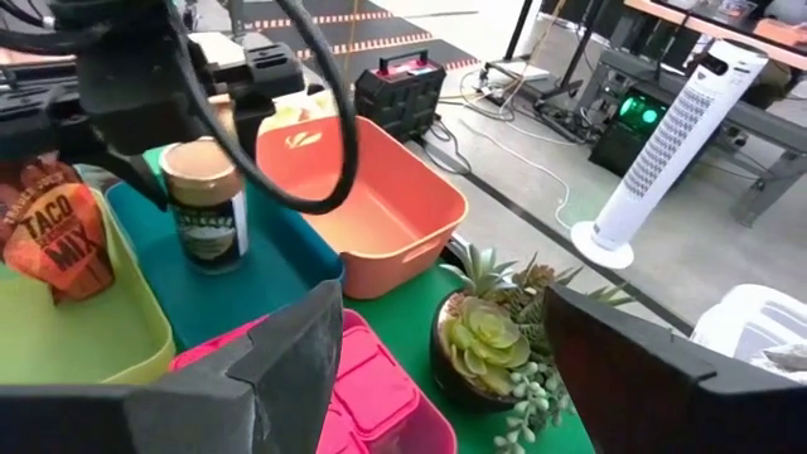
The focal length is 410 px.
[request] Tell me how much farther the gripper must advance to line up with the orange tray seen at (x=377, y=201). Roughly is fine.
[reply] 380 mm
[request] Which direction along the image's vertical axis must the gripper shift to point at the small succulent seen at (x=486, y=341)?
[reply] down
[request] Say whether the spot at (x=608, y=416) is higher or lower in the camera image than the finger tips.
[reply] lower
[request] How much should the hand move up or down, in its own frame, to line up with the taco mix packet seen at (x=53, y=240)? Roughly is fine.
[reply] down 57 mm
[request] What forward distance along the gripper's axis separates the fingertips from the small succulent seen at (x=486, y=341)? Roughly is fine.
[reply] 152 mm
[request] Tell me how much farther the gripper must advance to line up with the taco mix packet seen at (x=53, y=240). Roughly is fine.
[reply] 181 mm
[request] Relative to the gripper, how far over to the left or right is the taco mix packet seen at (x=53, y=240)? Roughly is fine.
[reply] left 274 mm
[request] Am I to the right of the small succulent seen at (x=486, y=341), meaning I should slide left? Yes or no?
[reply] no
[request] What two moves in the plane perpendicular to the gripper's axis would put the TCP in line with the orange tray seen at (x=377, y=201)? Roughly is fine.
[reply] left 50 mm, down 87 mm
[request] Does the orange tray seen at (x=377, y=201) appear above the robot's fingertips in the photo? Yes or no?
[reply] yes
